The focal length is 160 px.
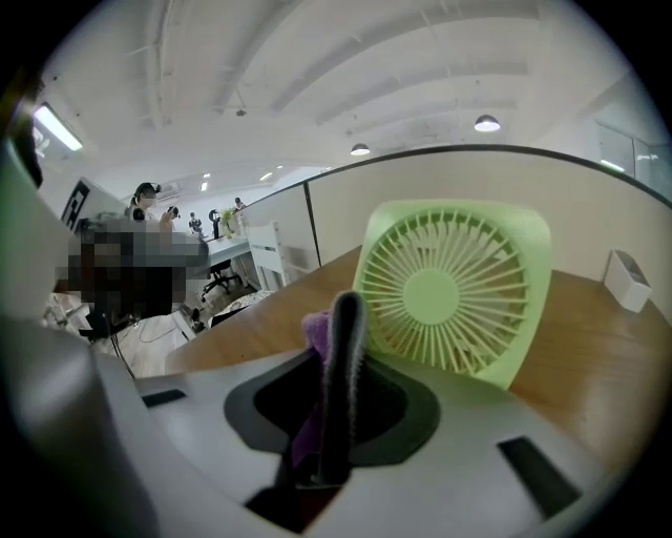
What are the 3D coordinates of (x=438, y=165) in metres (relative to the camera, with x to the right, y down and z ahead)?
(0.251, -0.261, 0.315)

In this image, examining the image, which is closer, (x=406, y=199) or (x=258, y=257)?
(x=406, y=199)

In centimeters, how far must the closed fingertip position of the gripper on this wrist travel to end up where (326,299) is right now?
16.7

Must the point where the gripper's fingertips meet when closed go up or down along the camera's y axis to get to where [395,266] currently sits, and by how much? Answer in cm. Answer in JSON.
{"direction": "up", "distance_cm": 5.5}

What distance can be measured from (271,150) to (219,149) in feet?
4.317

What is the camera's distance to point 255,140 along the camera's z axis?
308.1 centimetres

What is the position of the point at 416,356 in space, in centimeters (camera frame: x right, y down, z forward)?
(5.9, 6.6, 10.4)

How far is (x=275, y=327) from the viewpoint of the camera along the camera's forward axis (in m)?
0.223

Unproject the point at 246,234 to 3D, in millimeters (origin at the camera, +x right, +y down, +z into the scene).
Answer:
(-652, -247, 1020)

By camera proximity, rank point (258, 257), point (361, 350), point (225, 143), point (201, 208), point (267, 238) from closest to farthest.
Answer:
1. point (361, 350)
2. point (267, 238)
3. point (258, 257)
4. point (225, 143)
5. point (201, 208)

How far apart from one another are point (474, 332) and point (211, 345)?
311 mm

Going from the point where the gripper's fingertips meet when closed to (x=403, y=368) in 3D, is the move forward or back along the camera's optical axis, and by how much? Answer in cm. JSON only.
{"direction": "back", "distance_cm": 3.4}

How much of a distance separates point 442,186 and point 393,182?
138mm

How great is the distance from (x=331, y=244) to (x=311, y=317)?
600 millimetres

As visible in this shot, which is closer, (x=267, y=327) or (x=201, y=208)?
(x=267, y=327)

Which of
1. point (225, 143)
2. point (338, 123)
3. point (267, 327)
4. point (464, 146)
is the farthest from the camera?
point (338, 123)

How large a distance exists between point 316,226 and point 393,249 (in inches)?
24.79

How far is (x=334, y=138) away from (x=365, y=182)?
5.434m

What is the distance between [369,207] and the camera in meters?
0.497

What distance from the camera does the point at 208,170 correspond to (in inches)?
108.28

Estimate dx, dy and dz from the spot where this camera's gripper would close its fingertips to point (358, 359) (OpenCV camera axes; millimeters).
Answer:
(18, -3, -26)

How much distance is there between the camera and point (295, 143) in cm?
369.6

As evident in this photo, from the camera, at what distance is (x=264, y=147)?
129.81 inches

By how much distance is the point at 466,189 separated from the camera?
29.6 centimetres

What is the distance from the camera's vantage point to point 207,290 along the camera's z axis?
1.993m

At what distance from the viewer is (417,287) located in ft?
0.325

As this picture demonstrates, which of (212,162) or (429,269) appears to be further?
(212,162)
